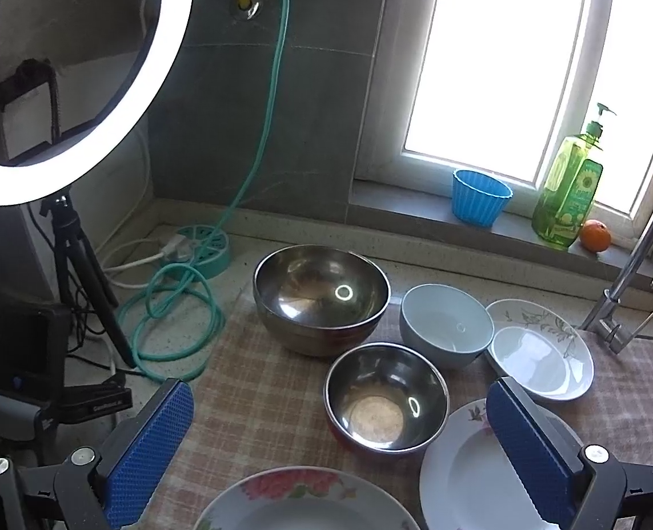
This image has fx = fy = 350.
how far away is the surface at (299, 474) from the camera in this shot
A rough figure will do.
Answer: The estimated depth of the surface at (299, 474) from the camera is 24 cm.
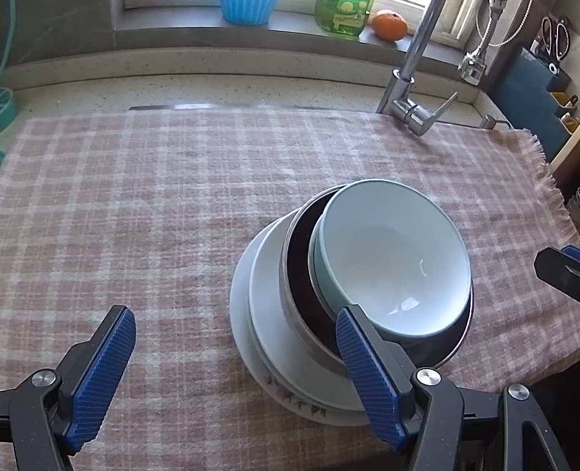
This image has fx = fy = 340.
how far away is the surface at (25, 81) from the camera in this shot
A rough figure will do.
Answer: The estimated depth of the surface at (25, 81) from the camera is 41 cm.
